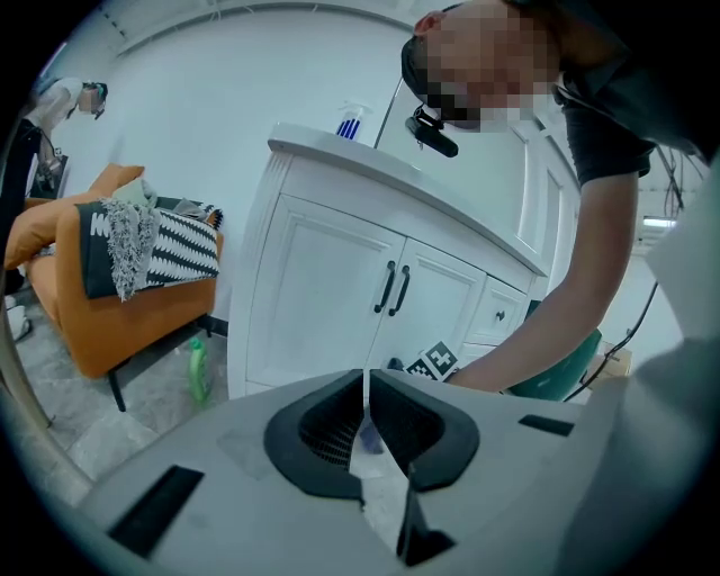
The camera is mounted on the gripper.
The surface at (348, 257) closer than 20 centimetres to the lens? No
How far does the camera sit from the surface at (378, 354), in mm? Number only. 419
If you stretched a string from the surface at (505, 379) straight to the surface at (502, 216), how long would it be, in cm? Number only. 158.2
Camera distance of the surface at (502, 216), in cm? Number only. 118.3
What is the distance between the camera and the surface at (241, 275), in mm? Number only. 311
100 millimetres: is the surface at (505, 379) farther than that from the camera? Yes
